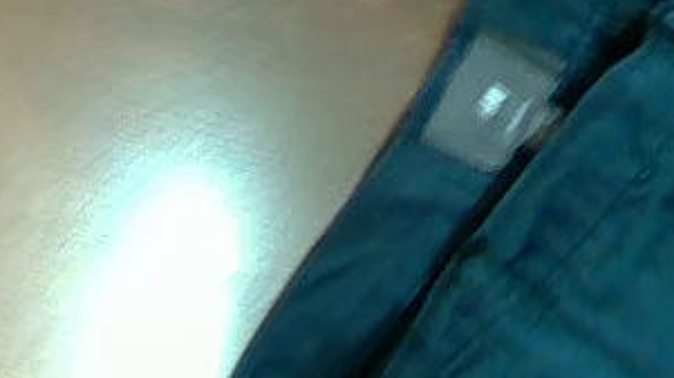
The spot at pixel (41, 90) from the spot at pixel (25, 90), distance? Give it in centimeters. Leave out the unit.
0.5
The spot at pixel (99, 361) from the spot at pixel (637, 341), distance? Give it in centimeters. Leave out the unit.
19.9
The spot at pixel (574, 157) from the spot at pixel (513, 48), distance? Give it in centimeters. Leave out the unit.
4.2
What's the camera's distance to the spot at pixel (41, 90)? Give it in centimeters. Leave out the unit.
23.6
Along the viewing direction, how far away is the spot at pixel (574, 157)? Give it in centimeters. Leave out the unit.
24.7
